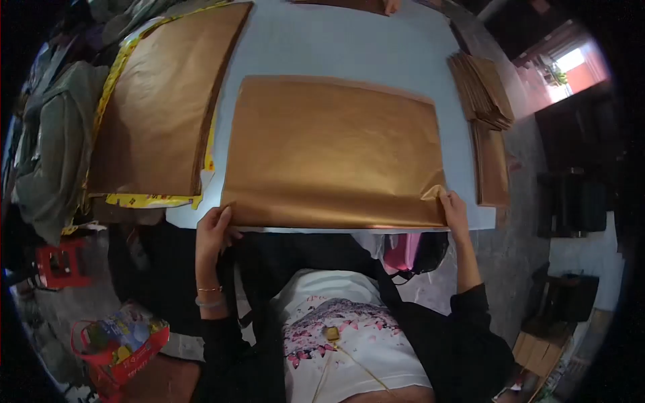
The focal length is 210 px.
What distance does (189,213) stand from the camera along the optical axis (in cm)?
37.6

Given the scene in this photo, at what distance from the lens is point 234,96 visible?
410 millimetres

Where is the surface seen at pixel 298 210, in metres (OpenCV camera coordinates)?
(-0.034, 0.011, 0.393)

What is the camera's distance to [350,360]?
0.191 metres

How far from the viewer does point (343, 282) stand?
0.426 meters

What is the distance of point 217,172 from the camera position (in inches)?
15.49

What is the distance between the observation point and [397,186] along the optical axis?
1.412ft

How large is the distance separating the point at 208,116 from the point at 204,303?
40.3cm

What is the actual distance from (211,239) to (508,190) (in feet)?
2.775

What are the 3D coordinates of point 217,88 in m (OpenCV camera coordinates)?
(-0.244, -0.288, 0.406)

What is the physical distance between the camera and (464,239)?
1.199ft

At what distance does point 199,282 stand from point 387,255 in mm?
856

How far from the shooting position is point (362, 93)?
0.433m

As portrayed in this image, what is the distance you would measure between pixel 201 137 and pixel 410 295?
1.151m

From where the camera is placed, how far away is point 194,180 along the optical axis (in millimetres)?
387

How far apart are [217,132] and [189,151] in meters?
0.077

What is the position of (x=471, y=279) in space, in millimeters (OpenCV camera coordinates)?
(350, 168, 344)
